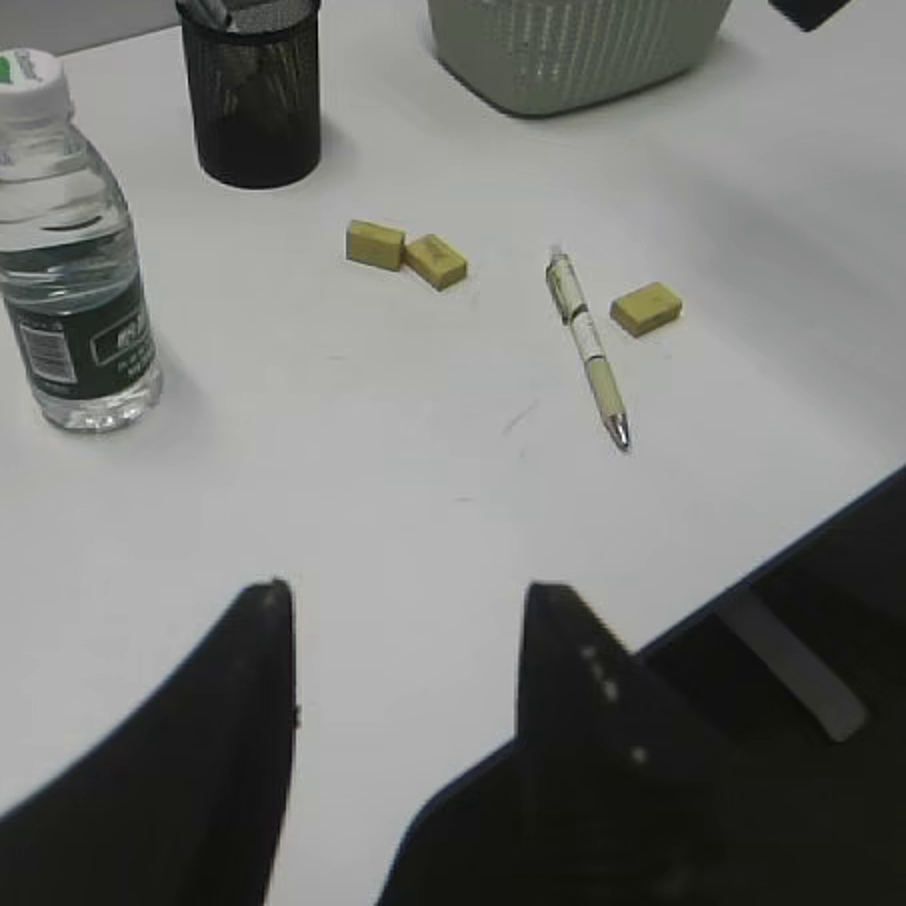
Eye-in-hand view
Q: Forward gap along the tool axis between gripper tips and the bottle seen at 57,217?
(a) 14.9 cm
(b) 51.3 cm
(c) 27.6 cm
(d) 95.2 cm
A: c
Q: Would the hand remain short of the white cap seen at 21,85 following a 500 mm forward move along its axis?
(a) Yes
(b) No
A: b
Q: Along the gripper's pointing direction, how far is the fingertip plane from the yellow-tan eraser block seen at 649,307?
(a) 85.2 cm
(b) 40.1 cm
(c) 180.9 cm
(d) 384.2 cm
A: b
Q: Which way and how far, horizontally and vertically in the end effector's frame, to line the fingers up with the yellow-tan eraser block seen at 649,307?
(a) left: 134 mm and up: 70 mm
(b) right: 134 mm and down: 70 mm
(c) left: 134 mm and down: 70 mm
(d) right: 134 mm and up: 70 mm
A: b
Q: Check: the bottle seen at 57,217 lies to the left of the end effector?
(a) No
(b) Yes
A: b
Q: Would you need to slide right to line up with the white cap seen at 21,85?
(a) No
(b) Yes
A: a
